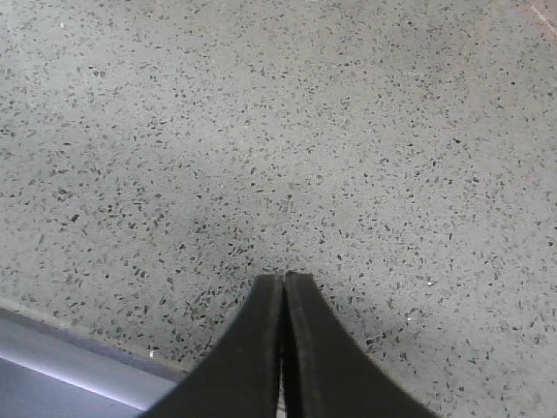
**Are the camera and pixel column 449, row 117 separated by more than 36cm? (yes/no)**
No.

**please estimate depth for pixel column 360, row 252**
Around 23.1cm.

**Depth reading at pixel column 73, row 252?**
21.6cm from the camera.

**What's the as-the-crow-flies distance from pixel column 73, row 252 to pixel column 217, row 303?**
Best guess: 6.4cm.

